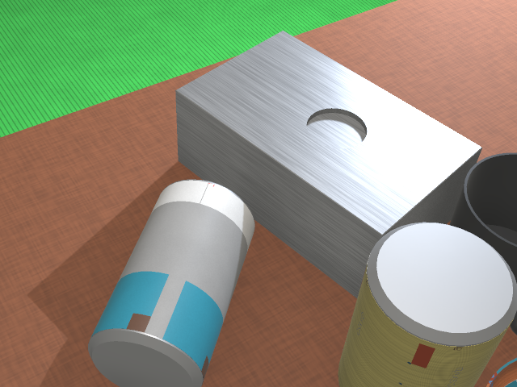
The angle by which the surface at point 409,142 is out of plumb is 90°.
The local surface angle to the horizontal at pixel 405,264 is 0°.
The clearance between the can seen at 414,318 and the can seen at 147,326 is 3 inches.
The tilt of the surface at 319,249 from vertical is 0°.
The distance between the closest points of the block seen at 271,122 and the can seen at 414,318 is 1 inch.
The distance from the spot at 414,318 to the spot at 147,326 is 5 inches.
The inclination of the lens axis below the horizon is 47°.
